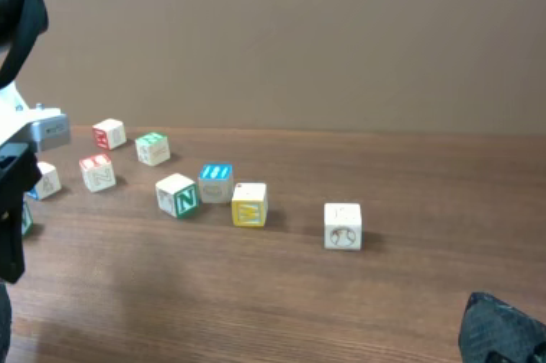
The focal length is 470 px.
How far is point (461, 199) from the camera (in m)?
0.455
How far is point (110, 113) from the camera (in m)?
0.715
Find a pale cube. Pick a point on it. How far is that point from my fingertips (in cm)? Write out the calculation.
Where the fingertips would meet: pixel (235, 314), depth ≈ 9.5 cm
Pale cube: pixel (342, 213), depth ≈ 39.8 cm
Ahead = object depth - fingertip depth = 39.8 - 9.5 = 30.3 cm
Right of the fingertips ≈ 9.0 cm
Down from the fingertips ≈ 2.6 cm
Straight-line distance = sqrt(ahead^2 + right^2 + down^2) = sqrt(30.3^2 + 9.0^2 + 2.6^2) = 31.7 cm
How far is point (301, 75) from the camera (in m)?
0.614
